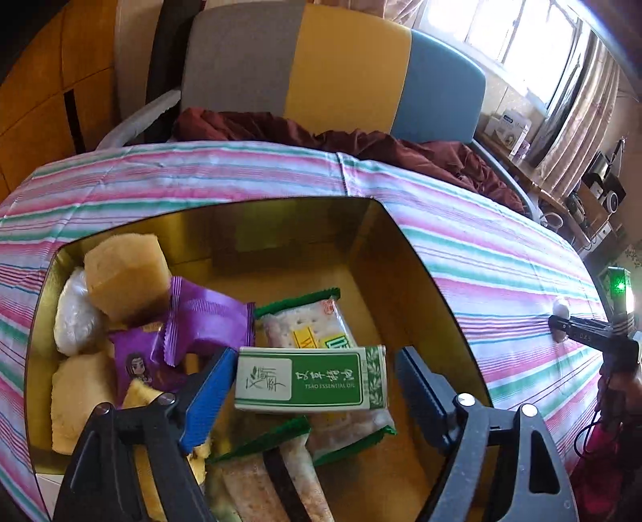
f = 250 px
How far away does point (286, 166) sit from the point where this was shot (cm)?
28.6 cm or so.
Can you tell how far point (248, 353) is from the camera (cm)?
Roughly 10.8 cm from the viewpoint.
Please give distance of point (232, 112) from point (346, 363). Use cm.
49.5 cm or so.
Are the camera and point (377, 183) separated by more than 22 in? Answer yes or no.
No.
